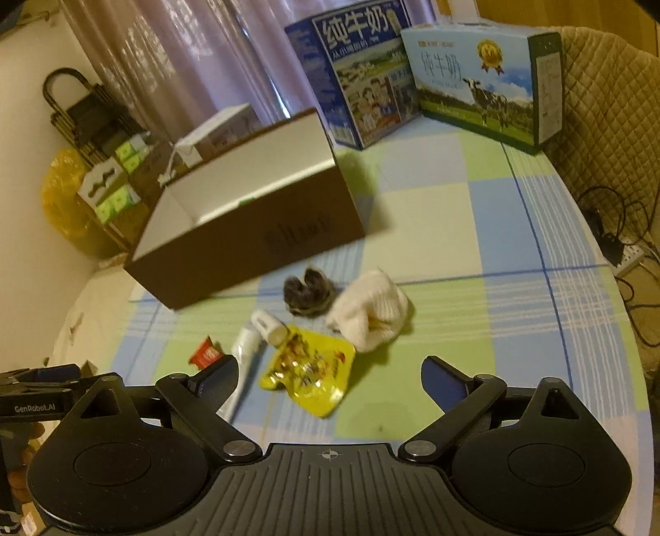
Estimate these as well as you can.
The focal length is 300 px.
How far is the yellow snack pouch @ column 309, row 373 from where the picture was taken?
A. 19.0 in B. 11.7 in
B
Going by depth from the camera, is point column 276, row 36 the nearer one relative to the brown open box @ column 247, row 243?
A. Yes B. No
B
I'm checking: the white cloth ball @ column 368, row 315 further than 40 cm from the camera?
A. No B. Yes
A
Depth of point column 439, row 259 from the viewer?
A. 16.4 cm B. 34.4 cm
B
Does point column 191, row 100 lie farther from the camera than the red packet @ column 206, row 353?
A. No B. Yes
B
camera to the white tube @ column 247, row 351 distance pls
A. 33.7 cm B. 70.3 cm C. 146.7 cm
A
